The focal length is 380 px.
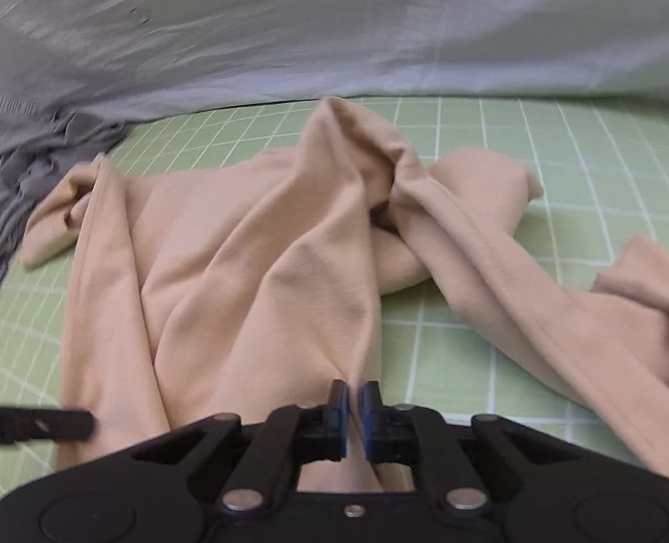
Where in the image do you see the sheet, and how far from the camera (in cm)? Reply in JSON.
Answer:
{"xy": [581, 186], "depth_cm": 21.8}

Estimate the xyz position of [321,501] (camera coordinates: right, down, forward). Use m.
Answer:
(-0.003, 0.036, 0.053)

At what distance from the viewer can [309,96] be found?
0.381 metres

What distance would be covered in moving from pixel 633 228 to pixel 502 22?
0.226 m

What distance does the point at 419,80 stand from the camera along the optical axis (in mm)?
340

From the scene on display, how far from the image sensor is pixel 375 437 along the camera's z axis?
87 millimetres

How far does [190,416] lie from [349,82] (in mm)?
345

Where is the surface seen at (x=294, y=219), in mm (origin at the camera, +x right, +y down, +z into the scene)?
(-18, -24, 174)

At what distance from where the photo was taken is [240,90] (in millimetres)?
413

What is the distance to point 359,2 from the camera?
314 millimetres

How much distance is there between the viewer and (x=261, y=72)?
0.400 meters

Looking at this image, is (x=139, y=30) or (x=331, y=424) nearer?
(x=331, y=424)

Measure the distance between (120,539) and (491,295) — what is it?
0.471 feet

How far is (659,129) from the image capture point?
0.797 ft

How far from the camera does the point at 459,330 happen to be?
17.7 cm

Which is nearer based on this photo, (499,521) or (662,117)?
(499,521)

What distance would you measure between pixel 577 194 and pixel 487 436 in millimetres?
211

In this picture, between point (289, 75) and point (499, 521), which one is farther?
point (289, 75)
